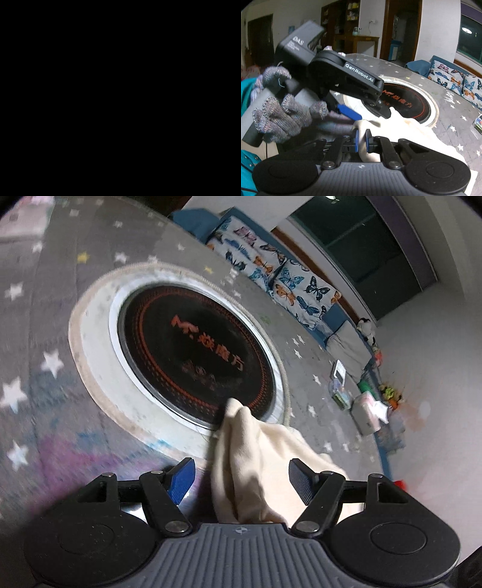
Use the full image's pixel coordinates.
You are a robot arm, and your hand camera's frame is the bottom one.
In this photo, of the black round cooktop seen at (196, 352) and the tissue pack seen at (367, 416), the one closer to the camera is the black round cooktop.
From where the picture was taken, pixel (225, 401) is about 9.7 inches away.
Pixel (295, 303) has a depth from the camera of 69.5 inches.
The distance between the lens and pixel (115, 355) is 6.8 inches.
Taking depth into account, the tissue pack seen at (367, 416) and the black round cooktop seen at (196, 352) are 18.4 inches apart.
